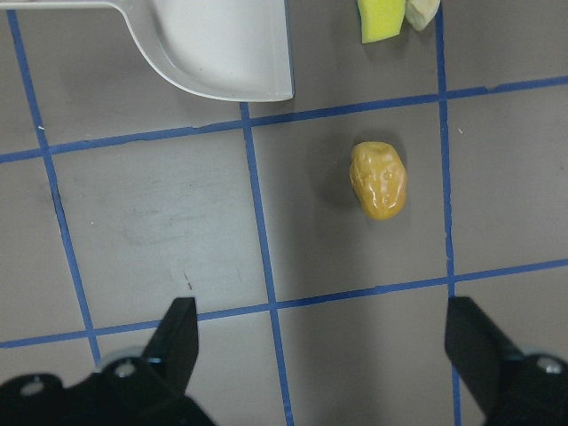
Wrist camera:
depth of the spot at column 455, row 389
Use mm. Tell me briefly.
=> About 592 mm.
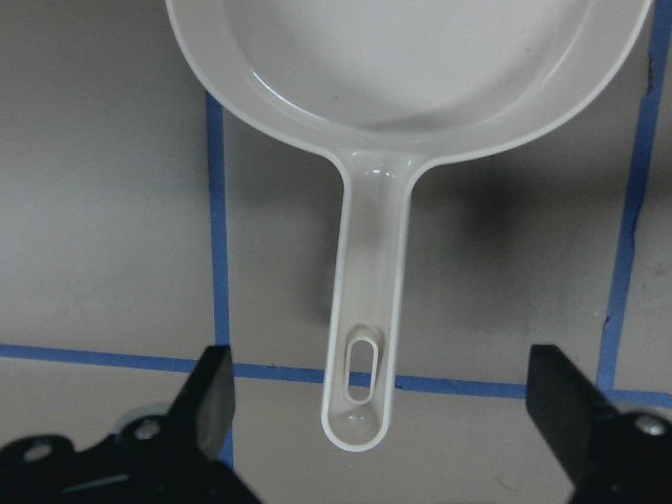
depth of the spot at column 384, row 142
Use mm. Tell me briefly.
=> About 265 mm.
